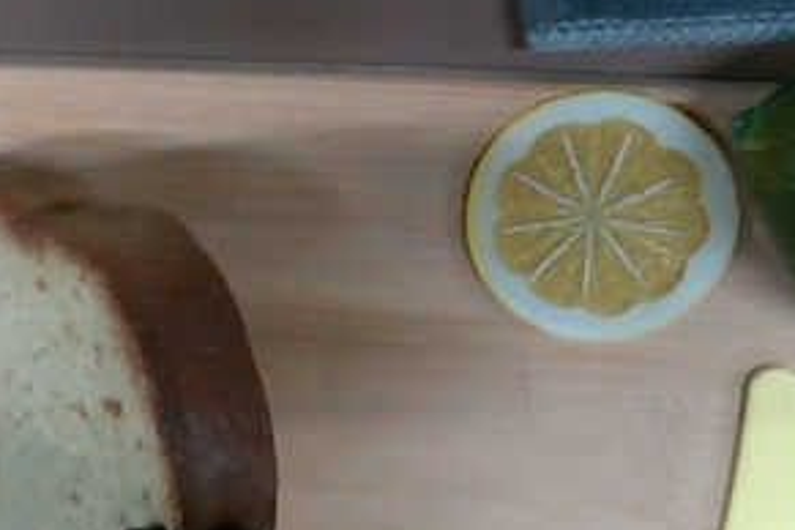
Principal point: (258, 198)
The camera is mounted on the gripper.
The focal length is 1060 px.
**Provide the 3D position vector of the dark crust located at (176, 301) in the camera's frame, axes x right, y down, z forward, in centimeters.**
[-1.2, 1.5, 15.1]

